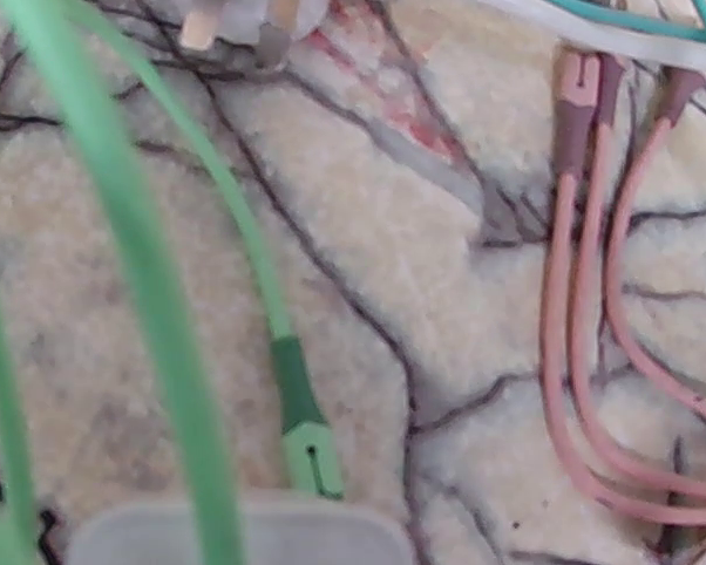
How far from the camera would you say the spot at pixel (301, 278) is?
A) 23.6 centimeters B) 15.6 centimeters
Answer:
B) 15.6 centimeters
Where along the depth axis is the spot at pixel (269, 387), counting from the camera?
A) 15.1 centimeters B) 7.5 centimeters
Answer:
A) 15.1 centimeters
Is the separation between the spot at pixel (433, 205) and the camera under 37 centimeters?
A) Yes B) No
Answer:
A) Yes
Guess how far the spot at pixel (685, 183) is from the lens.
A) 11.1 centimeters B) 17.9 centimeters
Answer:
B) 17.9 centimeters
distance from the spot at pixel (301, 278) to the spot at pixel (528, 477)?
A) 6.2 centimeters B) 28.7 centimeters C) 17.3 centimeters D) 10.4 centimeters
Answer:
A) 6.2 centimeters
